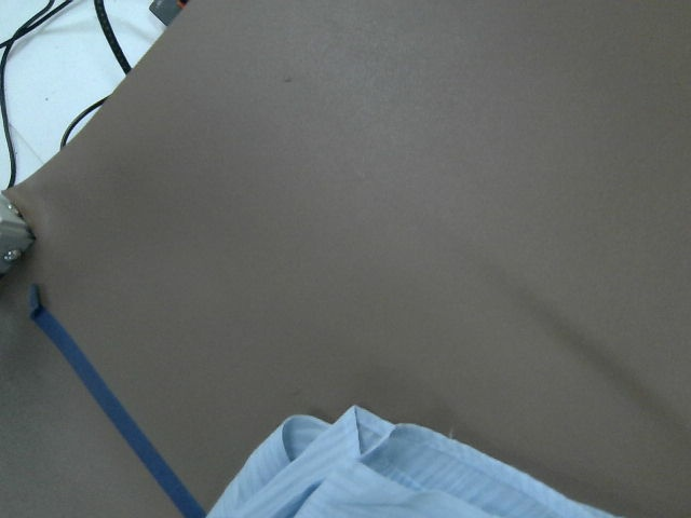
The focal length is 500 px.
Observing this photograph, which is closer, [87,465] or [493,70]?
[493,70]

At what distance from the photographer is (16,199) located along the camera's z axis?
11.49 inches

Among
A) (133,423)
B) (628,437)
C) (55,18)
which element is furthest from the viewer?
(55,18)

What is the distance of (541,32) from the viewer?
0.233 metres

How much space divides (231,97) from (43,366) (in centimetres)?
18.1

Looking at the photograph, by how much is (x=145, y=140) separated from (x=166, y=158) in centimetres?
1.8

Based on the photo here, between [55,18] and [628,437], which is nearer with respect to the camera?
[628,437]

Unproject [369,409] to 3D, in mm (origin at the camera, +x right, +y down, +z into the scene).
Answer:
(11, 70, 230)

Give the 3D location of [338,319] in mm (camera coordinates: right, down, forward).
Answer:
(-4, 30, 237)

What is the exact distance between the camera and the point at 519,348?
0.217 meters

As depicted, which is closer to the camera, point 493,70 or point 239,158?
point 493,70

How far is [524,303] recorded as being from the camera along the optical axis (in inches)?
8.62

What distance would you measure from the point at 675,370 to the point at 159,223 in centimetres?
25.2

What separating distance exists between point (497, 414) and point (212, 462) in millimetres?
138

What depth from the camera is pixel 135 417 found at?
258mm

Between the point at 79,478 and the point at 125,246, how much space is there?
0.124m

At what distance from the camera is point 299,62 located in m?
0.261

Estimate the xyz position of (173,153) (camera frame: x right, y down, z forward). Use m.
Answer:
(-0.095, -0.057, 0.273)

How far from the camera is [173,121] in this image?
276mm

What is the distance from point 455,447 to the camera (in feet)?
0.717

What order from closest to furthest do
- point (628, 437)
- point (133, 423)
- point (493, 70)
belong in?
point (628, 437)
point (493, 70)
point (133, 423)

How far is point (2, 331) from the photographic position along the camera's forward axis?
0.934 ft

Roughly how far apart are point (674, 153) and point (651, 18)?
0.064m
